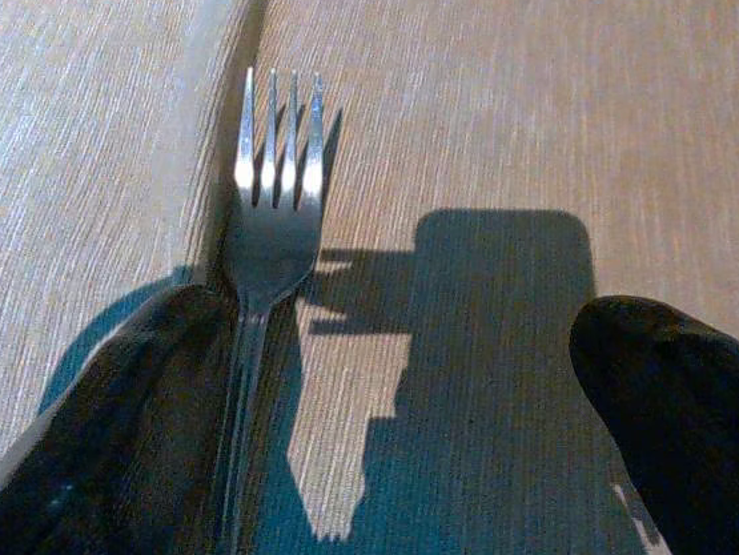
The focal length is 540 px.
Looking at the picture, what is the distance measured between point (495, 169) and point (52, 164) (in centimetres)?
12.5

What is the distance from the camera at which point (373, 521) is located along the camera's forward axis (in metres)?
0.109

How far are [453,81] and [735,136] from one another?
9.0 cm

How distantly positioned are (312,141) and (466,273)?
0.059 m

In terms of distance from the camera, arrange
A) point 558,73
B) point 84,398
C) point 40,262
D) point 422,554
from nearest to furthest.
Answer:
point 84,398 < point 422,554 < point 40,262 < point 558,73

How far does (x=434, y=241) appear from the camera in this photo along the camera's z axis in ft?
0.468

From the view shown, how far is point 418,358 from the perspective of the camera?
4.98 inches

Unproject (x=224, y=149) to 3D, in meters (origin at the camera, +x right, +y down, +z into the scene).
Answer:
(-0.041, -0.036, 0.152)

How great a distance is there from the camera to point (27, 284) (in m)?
0.128

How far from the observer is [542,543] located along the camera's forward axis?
10.9cm

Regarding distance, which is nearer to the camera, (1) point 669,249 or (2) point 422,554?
(2) point 422,554

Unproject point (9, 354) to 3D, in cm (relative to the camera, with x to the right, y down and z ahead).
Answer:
(-8.0, 1.7, 11.9)

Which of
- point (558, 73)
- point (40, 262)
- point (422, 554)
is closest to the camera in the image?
point (422, 554)

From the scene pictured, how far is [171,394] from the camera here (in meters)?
0.074

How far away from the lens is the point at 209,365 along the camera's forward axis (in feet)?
0.292

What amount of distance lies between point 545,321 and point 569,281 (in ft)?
0.046

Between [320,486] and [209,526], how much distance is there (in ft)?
0.074

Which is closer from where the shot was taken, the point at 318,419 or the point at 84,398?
the point at 84,398

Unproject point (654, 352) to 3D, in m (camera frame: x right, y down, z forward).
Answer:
(0.042, 0.011, 0.079)

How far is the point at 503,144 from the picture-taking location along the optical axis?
162mm

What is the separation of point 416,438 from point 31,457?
77mm

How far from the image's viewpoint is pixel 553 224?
14.8cm
